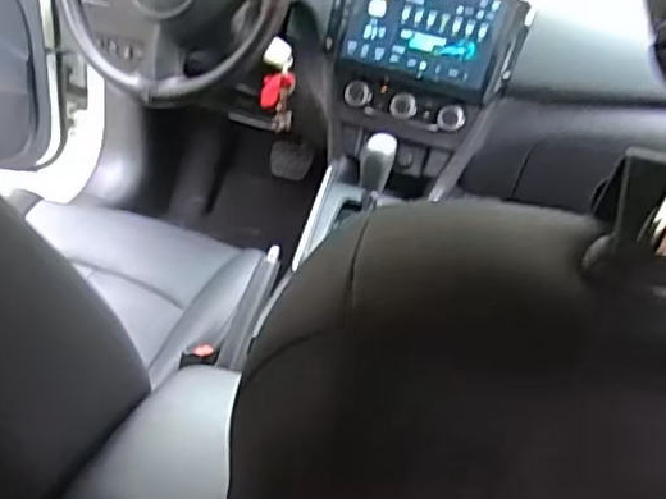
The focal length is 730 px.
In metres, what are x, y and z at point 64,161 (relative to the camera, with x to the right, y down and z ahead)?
(-0.656, -0.202, 1.795)

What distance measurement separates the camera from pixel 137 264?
118.6cm

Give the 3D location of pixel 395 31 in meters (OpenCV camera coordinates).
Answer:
(0.087, -0.314, 1.185)

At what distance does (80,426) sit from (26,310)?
151 mm

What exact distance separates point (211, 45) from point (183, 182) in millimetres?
738

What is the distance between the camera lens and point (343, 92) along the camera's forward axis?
1237 millimetres

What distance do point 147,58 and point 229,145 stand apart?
698 mm

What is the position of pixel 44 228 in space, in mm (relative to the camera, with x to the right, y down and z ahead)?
(-469, -29, 1173)

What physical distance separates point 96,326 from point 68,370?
0.05 m

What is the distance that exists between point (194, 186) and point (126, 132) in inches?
8.37

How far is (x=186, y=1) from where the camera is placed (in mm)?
1092

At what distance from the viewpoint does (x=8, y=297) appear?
1.869 feet

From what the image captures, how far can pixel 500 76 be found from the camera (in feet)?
3.79

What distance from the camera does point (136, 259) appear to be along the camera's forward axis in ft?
3.91

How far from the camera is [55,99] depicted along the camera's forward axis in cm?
169.2

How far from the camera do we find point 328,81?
1246 mm

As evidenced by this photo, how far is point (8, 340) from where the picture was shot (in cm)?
58.7
